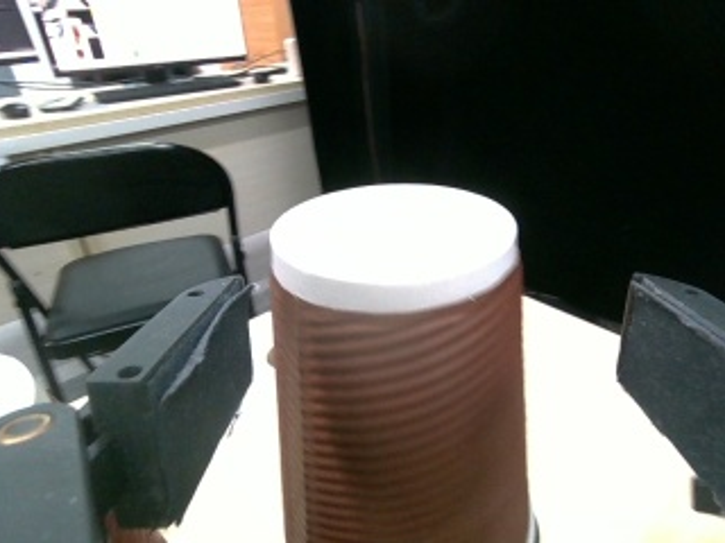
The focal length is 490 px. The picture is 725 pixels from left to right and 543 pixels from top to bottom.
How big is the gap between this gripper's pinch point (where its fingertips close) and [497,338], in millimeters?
18

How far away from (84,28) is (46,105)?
1.012ft

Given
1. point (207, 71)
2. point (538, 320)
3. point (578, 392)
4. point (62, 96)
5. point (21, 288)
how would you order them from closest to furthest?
point (578, 392) → point (538, 320) → point (21, 288) → point (62, 96) → point (207, 71)

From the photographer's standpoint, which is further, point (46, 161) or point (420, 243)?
point (46, 161)

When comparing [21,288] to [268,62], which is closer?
[21,288]

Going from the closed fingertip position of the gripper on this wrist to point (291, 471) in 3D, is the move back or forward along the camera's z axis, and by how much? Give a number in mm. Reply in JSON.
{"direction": "forward", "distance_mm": 21}

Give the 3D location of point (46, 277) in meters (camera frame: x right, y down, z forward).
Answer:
(-0.869, 0.016, 1.394)

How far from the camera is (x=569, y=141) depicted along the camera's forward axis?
40.91 inches

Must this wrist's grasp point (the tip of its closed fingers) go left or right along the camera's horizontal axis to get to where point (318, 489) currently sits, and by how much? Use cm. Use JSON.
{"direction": "left", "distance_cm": 2.7}

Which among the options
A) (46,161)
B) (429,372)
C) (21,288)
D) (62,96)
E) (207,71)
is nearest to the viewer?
(429,372)

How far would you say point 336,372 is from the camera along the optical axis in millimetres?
110

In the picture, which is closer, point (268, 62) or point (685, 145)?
point (685, 145)

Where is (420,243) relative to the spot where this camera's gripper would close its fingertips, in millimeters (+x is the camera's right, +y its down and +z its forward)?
(-2, -14, 1)

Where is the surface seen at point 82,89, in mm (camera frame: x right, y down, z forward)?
(-915, -599, 1653)

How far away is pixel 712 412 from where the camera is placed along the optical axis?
0.073 meters

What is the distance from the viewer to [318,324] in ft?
0.356

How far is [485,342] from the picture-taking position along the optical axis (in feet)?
0.364

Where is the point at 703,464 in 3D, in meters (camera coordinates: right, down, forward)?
(0.054, 0.031, 0.075)

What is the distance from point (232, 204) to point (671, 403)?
1016mm

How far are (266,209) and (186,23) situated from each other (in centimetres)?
66.9

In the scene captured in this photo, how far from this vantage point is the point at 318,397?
0.115 meters

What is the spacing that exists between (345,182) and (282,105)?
0.384 meters

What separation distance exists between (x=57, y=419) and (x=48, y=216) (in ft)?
3.280

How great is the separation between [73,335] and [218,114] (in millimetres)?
833

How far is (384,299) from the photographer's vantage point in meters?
0.102

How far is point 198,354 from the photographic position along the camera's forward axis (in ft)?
0.262

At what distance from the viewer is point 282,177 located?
178.2 cm
